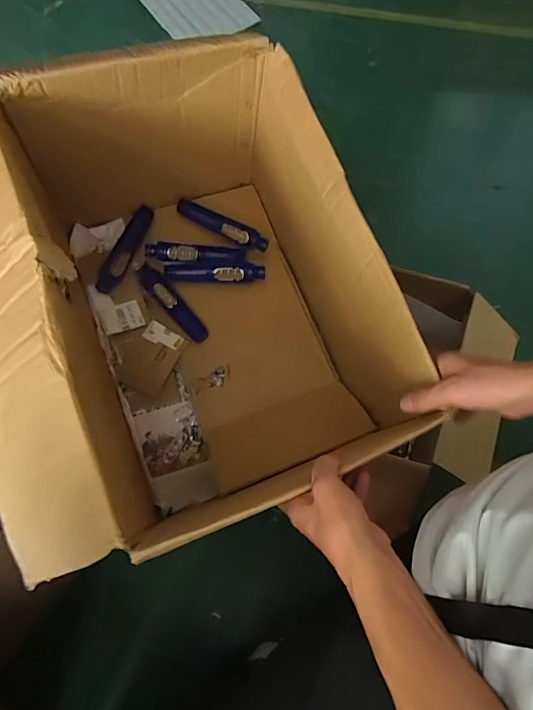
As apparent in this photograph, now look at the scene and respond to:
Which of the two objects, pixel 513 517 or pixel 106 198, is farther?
pixel 106 198

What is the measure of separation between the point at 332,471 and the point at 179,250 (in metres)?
0.535

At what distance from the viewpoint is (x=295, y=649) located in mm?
745

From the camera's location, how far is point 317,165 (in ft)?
1.967

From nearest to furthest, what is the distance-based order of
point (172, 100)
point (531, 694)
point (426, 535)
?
point (531, 694), point (426, 535), point (172, 100)

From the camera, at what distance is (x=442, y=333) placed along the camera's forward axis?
0.901 meters

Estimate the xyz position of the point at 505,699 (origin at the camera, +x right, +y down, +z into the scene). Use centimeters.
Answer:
(16.8, 24.2, 29.9)

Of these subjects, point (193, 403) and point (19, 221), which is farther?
point (193, 403)

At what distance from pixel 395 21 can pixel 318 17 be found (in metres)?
0.314

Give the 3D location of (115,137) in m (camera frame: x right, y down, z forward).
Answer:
(-0.222, -0.322, 0.688)

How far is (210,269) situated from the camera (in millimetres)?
812

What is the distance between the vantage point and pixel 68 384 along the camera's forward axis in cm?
44.5

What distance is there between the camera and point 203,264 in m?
0.814

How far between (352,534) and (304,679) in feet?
1.598

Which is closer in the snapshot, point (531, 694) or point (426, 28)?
point (531, 694)

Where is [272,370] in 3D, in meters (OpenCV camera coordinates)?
(0.012, 0.027, 0.779)

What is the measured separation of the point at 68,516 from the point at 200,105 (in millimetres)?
595

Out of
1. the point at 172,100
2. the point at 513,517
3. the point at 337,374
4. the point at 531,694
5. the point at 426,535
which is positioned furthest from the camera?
the point at 337,374

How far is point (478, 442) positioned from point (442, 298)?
1.020ft

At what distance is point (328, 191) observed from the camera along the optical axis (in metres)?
0.584

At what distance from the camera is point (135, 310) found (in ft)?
2.555

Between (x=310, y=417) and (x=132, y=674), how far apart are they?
67.0 centimetres

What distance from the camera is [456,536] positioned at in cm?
35.8
